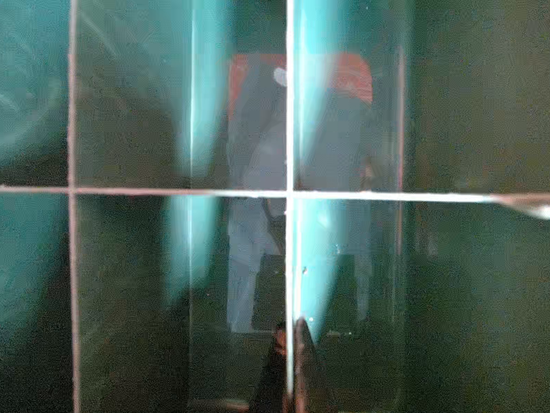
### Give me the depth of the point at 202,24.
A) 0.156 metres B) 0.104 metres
A

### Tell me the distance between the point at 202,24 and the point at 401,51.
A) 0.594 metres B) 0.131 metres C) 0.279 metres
B

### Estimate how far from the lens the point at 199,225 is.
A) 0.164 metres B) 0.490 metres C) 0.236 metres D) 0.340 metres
A

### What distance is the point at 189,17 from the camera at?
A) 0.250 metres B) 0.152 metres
B

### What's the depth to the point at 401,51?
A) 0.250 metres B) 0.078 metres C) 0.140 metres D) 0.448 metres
C

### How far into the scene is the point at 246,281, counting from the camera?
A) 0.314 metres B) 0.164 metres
B

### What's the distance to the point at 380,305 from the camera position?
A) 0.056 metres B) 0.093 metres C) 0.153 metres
C

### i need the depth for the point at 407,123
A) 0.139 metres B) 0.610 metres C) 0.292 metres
A

